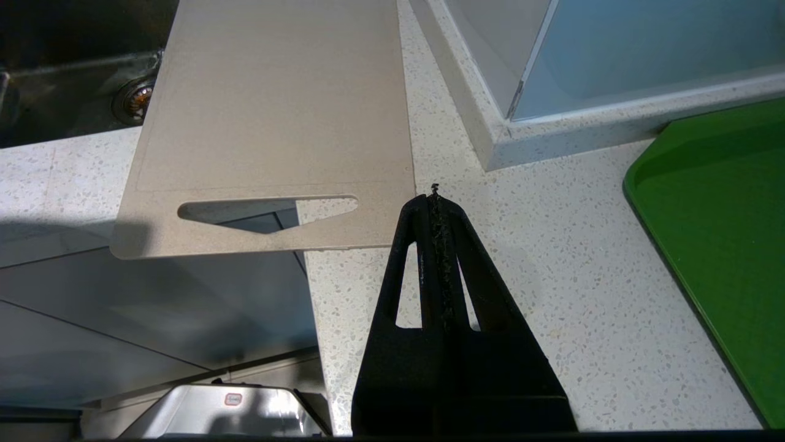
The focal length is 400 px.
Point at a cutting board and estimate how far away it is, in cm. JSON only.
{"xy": [276, 110], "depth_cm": 39.0}
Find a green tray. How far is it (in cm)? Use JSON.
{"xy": [723, 233], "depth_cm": 34.0}
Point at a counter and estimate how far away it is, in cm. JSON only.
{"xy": [551, 295], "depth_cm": 31.1}
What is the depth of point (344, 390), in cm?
27.4
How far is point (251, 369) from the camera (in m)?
1.175
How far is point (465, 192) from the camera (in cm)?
35.4
